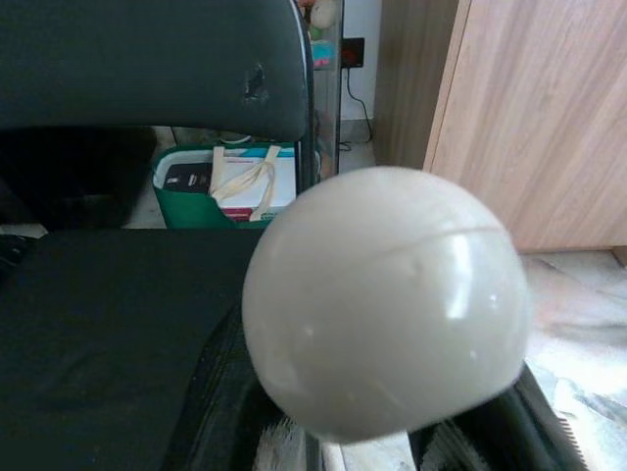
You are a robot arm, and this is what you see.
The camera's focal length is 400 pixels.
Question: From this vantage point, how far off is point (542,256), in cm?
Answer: Approximately 101.4 centimetres

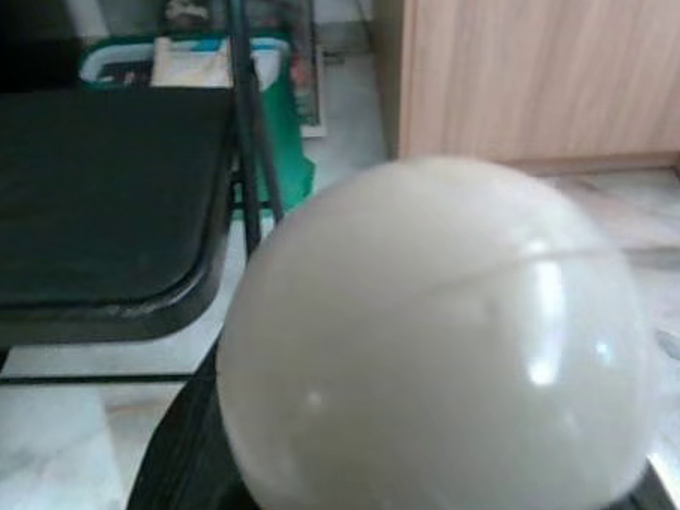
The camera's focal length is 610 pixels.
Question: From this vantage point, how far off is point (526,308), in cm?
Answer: Approximately 5.9 centimetres

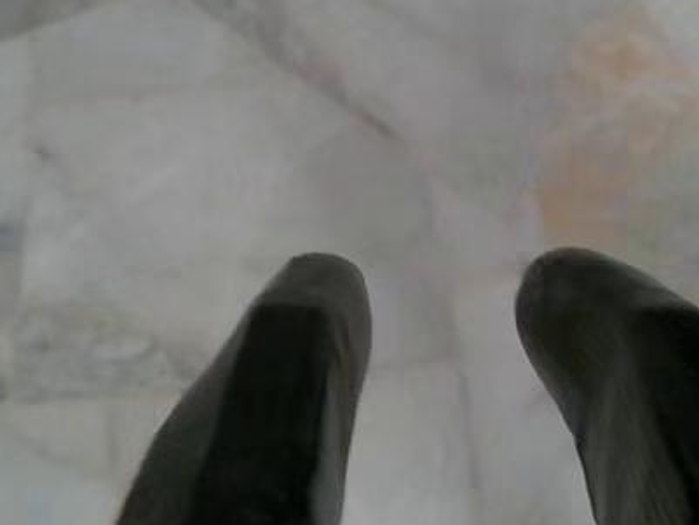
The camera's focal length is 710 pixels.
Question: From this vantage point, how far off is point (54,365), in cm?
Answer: Approximately 74.5 centimetres

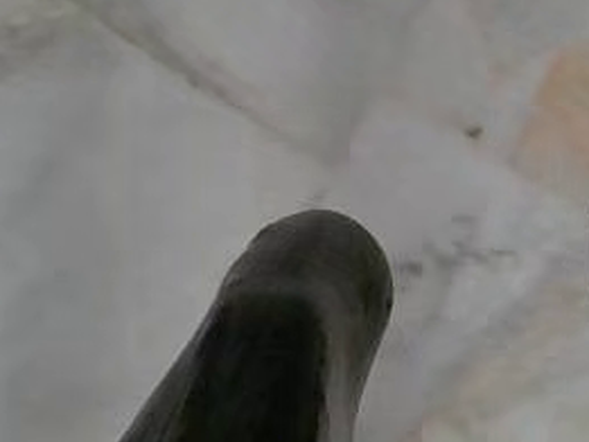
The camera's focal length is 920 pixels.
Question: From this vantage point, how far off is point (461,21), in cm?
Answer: Approximately 69.3 centimetres

